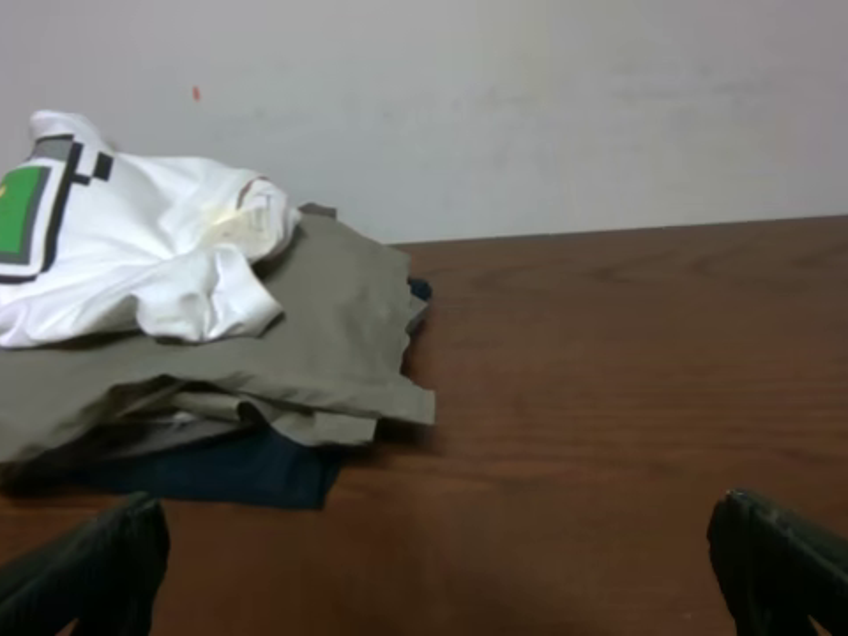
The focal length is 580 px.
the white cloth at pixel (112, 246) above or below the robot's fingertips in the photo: above
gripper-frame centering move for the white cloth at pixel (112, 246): 19.9 cm left / 4.1 cm down
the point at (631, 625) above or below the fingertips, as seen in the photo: below
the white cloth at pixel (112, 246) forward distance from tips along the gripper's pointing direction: 26.0 cm
